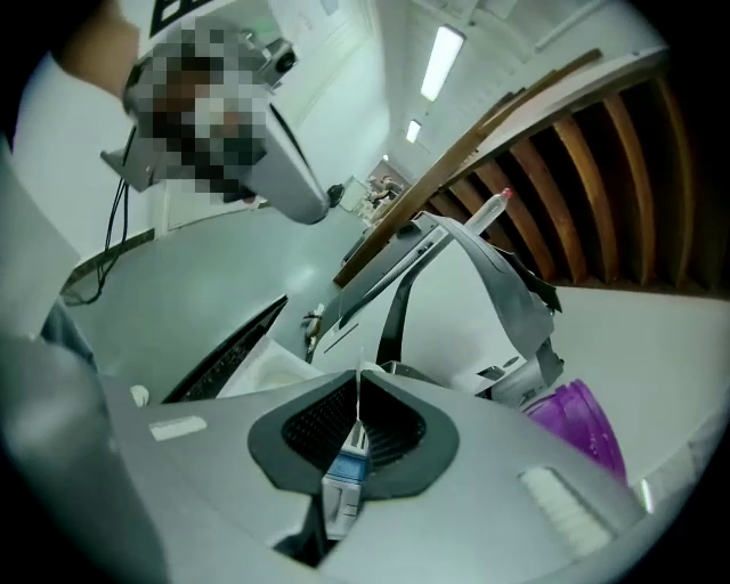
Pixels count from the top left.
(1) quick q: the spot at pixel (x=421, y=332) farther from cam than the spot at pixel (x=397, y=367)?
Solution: Yes
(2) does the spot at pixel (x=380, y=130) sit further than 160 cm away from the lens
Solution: Yes
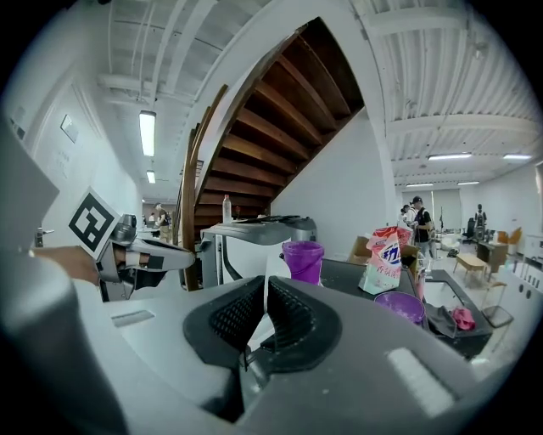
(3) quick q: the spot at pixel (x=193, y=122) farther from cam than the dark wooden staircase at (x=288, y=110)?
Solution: Yes
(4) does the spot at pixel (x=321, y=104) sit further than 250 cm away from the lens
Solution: No
